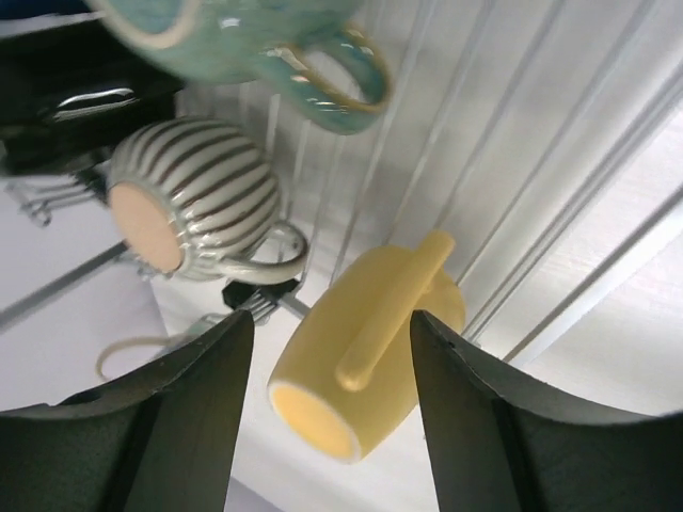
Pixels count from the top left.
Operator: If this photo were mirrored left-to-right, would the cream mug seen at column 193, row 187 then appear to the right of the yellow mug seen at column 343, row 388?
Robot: Yes.
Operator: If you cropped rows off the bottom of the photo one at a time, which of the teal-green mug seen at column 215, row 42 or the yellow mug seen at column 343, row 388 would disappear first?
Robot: The yellow mug.
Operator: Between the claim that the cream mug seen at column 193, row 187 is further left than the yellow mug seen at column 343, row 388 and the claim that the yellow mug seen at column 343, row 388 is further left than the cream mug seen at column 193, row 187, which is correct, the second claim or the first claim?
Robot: The first claim.
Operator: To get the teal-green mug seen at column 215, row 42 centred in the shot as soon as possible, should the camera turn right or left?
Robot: Left.
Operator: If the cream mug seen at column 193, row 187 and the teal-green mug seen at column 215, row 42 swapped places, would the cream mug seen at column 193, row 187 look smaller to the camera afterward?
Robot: No.
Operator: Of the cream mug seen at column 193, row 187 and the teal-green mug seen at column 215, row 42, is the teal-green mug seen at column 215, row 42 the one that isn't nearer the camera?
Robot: No.
